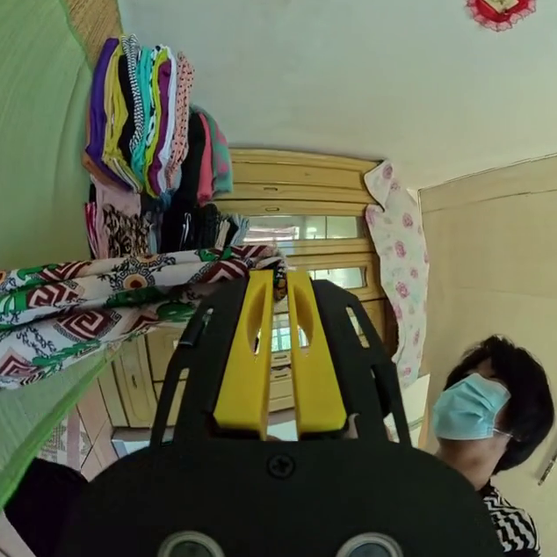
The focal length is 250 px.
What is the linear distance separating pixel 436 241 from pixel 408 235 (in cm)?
101.0

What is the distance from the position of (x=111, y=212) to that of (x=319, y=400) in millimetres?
798

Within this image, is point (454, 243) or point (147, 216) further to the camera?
point (454, 243)

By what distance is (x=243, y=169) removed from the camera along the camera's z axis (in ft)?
5.312

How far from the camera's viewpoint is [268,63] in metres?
0.856

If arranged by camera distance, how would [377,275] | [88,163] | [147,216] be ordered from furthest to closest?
[377,275] > [147,216] > [88,163]

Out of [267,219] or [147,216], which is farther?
[267,219]

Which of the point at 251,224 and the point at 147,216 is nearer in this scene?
the point at 147,216

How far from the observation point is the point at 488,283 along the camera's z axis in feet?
6.680

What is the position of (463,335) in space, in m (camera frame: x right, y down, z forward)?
(2.079, 0.637, 2.295)

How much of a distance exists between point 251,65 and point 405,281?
1872mm

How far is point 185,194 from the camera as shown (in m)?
1.192

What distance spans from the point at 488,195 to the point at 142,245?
3002 millimetres

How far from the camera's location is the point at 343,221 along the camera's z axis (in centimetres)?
187.0

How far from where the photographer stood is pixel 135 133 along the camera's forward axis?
0.540 m

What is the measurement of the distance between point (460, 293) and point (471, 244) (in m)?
0.564

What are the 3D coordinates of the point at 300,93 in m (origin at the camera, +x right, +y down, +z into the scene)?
(0.111, -0.964, 1.083)

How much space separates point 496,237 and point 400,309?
1.401 metres

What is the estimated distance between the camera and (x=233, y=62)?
0.830m

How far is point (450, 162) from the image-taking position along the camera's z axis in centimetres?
187.0

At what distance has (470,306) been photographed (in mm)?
2240

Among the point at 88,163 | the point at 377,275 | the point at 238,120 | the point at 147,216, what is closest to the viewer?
the point at 88,163

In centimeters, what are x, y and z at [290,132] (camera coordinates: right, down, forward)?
(7.6, -95.4, 146.0)
